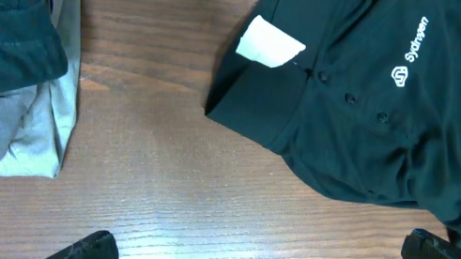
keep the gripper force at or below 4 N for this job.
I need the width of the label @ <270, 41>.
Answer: ~5.3cm.
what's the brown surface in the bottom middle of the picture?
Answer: a wooden surface
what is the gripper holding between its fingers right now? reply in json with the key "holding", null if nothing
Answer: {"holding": null}
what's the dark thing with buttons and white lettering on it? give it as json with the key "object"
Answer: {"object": "shirt"}
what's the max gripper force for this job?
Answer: the gripper force should be no more than 4 N.
